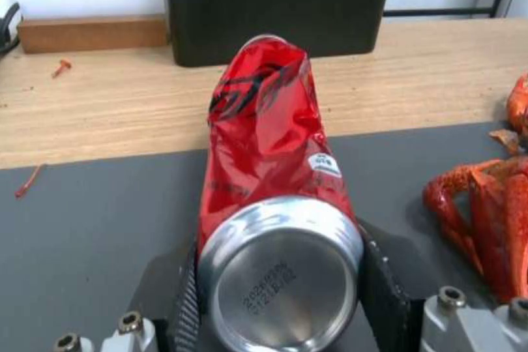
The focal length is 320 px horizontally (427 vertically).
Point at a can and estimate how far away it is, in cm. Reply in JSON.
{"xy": [280, 247], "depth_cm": 10.0}
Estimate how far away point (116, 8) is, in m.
0.340
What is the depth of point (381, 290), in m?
0.096
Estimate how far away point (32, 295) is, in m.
0.137
